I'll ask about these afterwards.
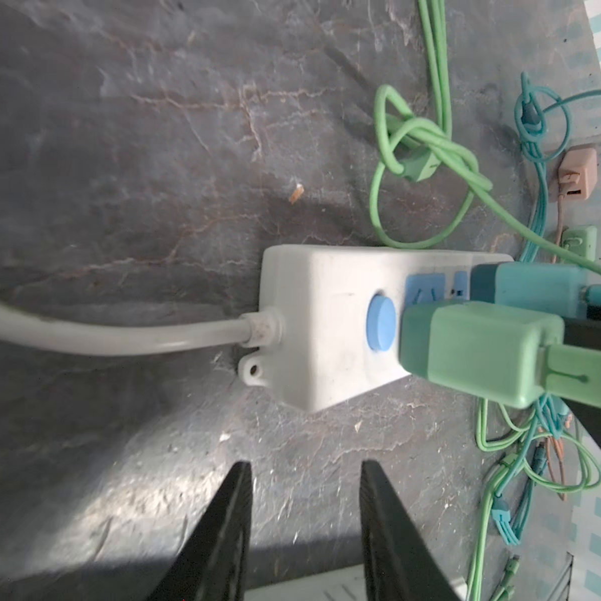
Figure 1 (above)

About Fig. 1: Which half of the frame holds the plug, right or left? right
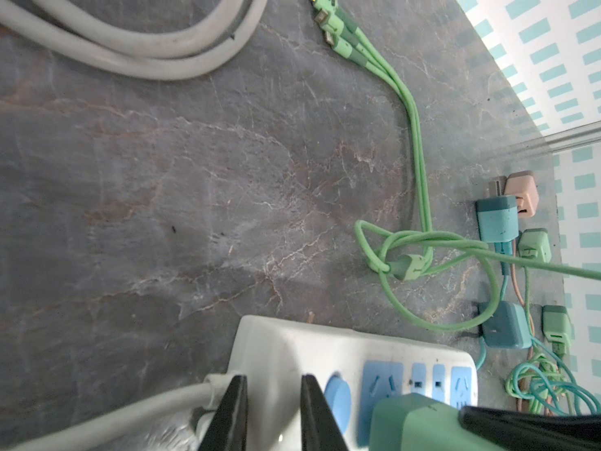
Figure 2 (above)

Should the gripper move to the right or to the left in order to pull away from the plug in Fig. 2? left
